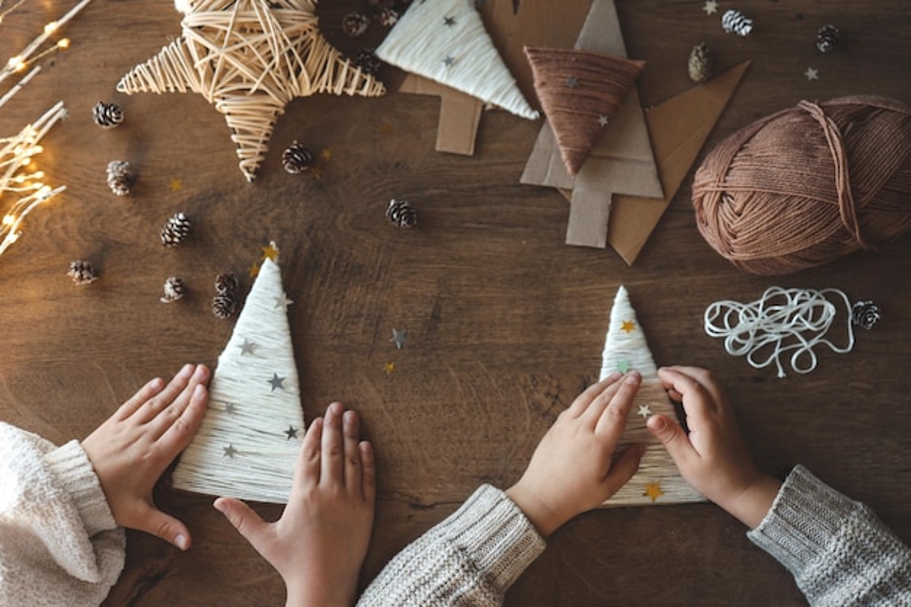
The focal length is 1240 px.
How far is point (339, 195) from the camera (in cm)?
98.5
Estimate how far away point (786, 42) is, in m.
0.976
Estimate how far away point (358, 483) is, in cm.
95.9
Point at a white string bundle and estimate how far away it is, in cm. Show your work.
Position in the image: (779, 326)
Edges: (706, 329), (852, 323)
Size in the image = √((852 - 706)² + (329 - 323)²) = 146 px
Physical size ≈ 11.3 cm
Distance = focal length × physical size / size in the image = 1240 × 11.3 / 146 = 96.0 cm
